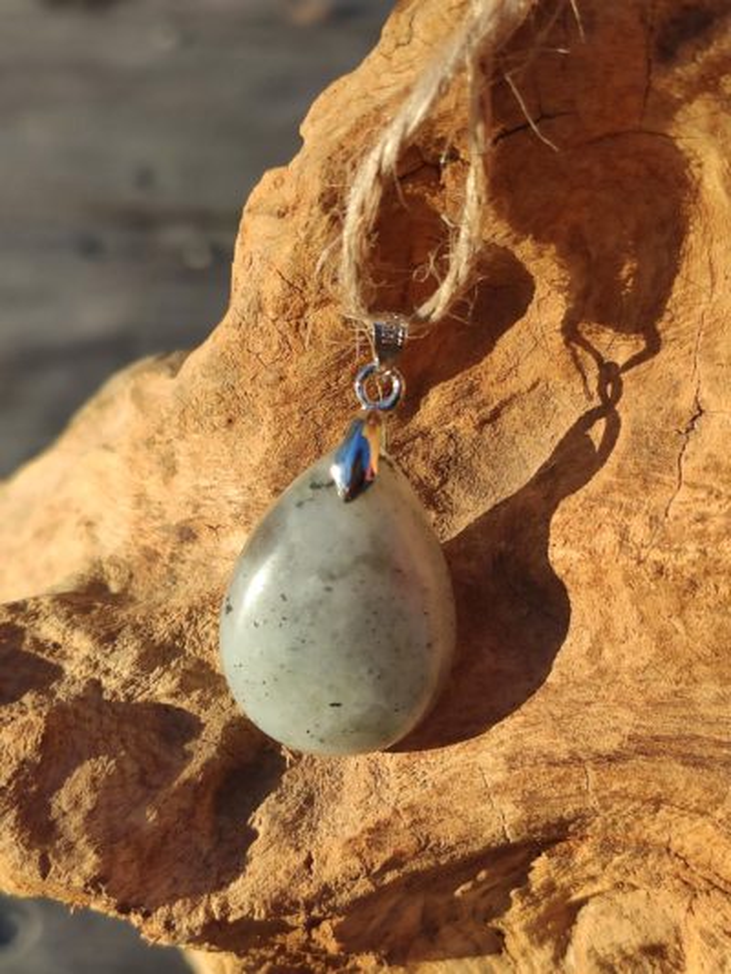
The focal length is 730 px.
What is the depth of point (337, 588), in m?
0.08
